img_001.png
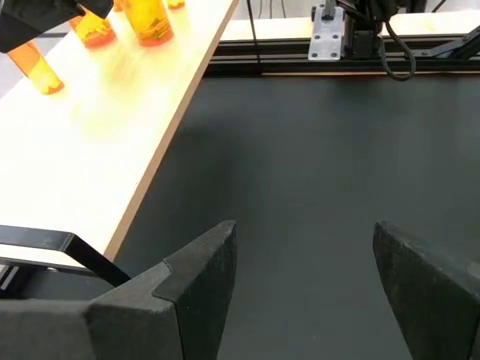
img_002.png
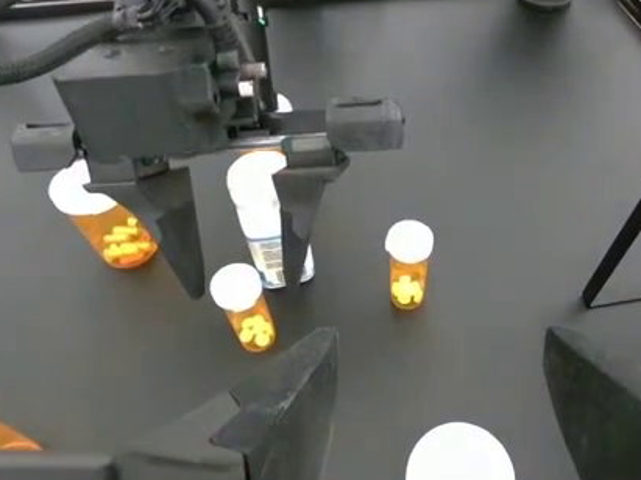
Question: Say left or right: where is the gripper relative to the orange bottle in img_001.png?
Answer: right

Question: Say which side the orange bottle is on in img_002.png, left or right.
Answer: right

